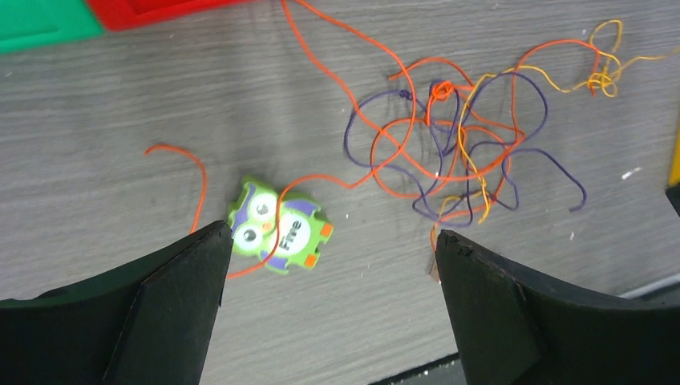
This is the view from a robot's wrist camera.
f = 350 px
point (x=434, y=265) depth value: 0.304 m
shallower of point (x=544, y=339) and point (x=88, y=162): point (x=544, y=339)
point (x=580, y=313) ↔ point (x=296, y=257) distance: 0.195 m
closer: point (x=506, y=196) or point (x=296, y=257): point (x=296, y=257)
